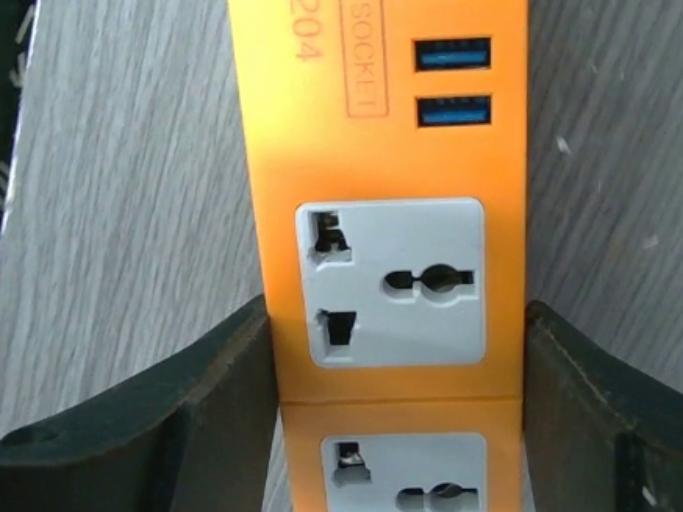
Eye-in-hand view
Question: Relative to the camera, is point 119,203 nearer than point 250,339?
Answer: no

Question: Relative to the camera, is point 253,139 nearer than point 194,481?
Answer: no

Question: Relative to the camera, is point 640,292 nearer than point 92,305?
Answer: yes

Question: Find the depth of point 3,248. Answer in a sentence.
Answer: It's roughly 19.0cm from the lens.

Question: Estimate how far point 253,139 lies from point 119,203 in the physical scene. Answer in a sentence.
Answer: The distance is about 7.7cm.

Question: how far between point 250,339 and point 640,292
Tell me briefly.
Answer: Roughly 10.0cm in a straight line.

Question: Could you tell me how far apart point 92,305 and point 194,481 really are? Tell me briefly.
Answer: 11.0cm or so.

